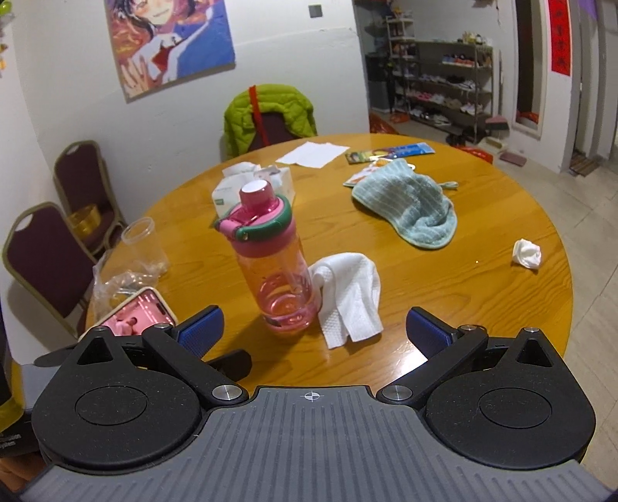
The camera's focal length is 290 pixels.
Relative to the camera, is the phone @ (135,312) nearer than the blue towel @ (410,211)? Yes.
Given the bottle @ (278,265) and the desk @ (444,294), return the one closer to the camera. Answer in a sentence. In the comparison between the bottle @ (278,265) and the desk @ (444,294), the closer to the camera is the bottle.
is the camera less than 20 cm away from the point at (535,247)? No.
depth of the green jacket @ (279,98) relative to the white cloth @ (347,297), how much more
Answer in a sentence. The depth gap between the white cloth @ (347,297) and the farther green jacket @ (279,98) is 111 cm.
